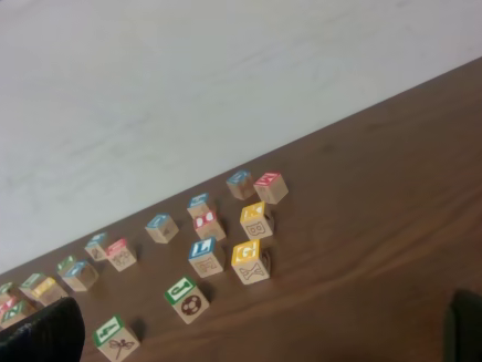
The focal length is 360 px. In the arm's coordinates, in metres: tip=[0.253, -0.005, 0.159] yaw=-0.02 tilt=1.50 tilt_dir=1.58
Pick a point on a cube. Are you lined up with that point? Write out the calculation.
Cube: at (115, 339)
Where the gripper would land if lowered vertically: below the image
Offset right in the image ~ -0.217 m
Offset up in the image ~ 0.172 m
Image right, in the arm's axes = (cos(yaw), sin(yaw)) = (cos(-0.02), sin(-0.02)) = (1.000, -0.020)
Image up, in the arm's axes = (-sin(yaw), cos(yaw)) = (0.020, 1.000)
Move = offset right * image right + offset up * image up = -0.217 * (1.000, -0.020) + 0.172 * (0.020, 1.000) = (-0.214, 0.176) m
Goal = tip + move = (0.253, -0.005) + (-0.214, 0.176) = (0.039, 0.171) m
Distance to move = sqrt((-0.214)**2 + 0.176**2) = 0.277 m
Lined up (within 0.02 m)? 0.277 >= 0.02, so no
